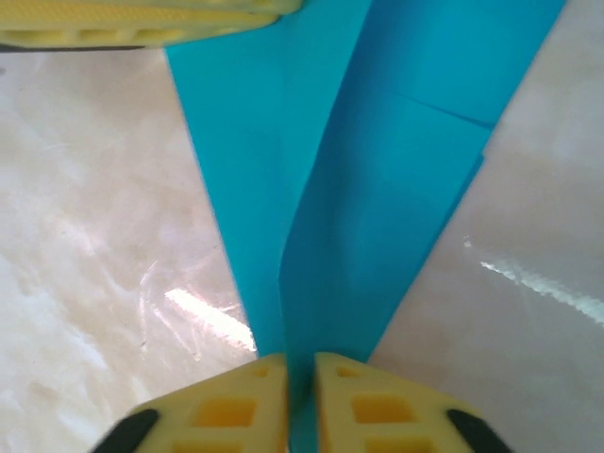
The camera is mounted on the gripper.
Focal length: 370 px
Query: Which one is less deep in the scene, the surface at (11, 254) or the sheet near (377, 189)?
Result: The sheet near (377, 189)
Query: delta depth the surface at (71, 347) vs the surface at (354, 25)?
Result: About 1.1 inches
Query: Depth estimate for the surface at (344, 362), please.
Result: About 3.3 inches
